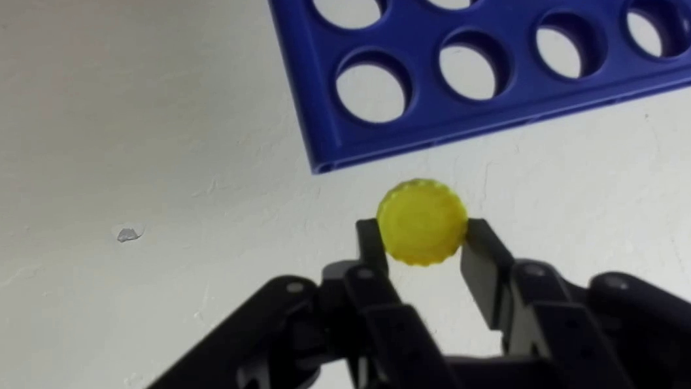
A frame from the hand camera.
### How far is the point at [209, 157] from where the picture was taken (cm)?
Depth: 34.7 cm.

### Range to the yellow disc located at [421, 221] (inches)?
That's 6.3 in.

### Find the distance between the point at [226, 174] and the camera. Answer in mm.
About 349 mm from the camera.

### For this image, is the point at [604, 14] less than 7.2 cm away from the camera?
no

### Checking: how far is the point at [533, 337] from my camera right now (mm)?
102 mm or so.

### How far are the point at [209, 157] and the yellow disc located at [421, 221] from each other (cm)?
22.7 cm

